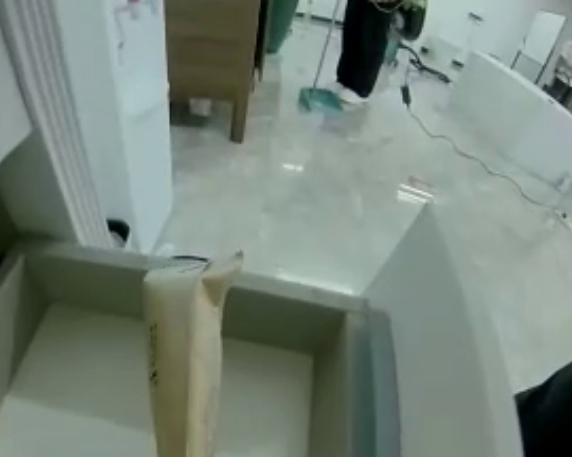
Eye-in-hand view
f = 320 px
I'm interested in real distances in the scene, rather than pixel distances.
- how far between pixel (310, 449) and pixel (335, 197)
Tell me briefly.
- Pixel (310, 449) and pixel (335, 197) sit about 1245 millimetres from each other.
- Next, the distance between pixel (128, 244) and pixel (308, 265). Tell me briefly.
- As the crow flies, pixel (128, 244) to pixel (308, 265) is 552 millimetres.
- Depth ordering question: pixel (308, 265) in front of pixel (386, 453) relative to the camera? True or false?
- False.
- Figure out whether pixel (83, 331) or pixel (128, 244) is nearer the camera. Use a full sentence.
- Out of pixel (128, 244) and pixel (83, 331), closest to the camera is pixel (83, 331).
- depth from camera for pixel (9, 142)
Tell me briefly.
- The depth of pixel (9, 142) is 124 millimetres.
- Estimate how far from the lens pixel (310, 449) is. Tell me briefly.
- Pixel (310, 449) is at a depth of 172 millimetres.
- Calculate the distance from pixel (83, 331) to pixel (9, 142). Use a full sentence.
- The vector from pixel (83, 331) to pixel (9, 142) has a length of 134 millimetres.
